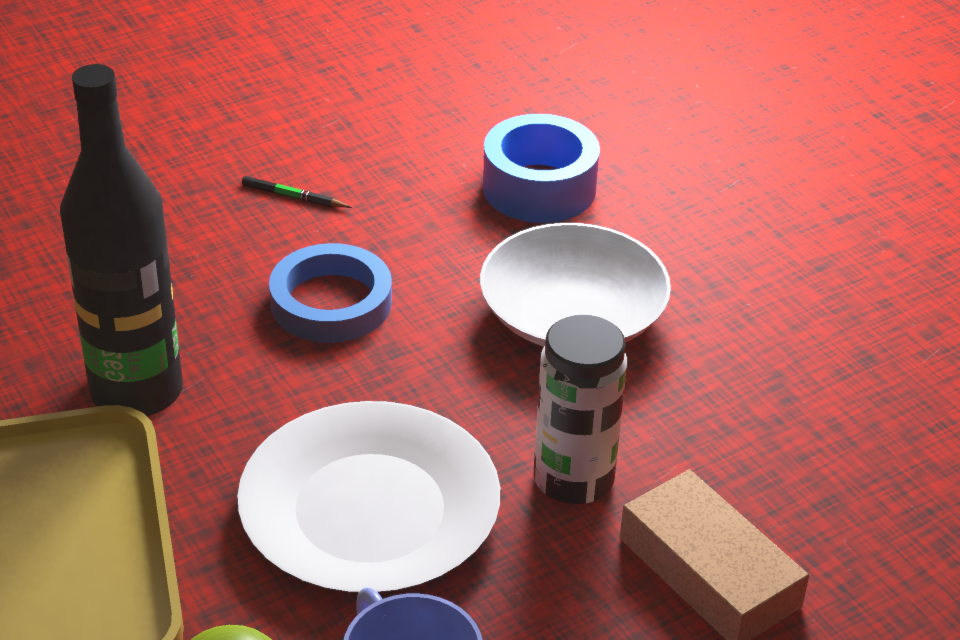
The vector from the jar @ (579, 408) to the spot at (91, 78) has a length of 0.42 m.
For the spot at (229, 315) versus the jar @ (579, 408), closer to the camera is the jar @ (579, 408).
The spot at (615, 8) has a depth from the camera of 1.93 m.
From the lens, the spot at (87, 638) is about 1.25 m away.
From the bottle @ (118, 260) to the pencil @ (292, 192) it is 0.35 m.
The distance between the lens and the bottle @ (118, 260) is 1.32 m.
